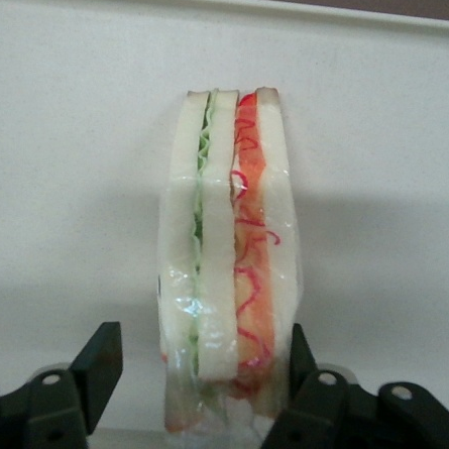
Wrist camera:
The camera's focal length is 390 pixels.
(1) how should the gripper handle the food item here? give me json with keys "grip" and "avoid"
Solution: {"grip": "close gently on both sides with light force", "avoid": "squeezing hard, which could crush it or tear the wrap"}
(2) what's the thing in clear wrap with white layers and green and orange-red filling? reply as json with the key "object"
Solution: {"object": "sandwich"}
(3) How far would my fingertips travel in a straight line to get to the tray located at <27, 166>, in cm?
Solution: 12.7 cm
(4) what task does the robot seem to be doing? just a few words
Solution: picking up or placing a wrapped sandwich
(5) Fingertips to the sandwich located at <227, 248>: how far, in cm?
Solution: 5.1 cm
